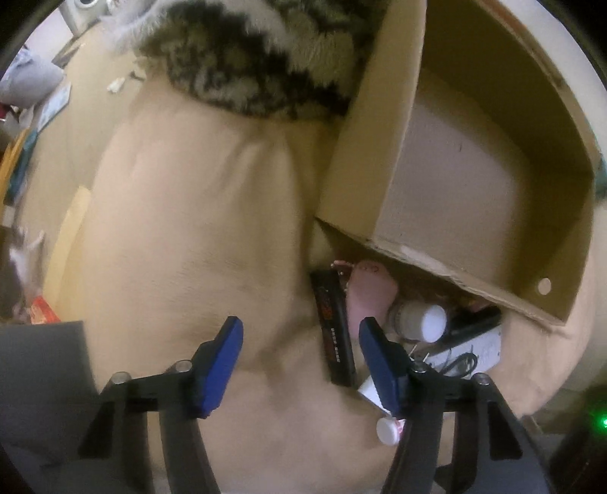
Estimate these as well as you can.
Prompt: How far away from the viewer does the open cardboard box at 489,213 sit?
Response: 17.9 centimetres

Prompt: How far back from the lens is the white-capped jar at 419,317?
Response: 12.6 centimetres

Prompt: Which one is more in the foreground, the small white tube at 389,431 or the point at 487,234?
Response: the small white tube at 389,431

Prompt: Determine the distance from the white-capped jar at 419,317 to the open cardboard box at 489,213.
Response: 15.6 centimetres

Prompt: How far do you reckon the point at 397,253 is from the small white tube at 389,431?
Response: 15.2 centimetres

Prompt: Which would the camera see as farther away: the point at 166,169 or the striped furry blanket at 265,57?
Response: the point at 166,169

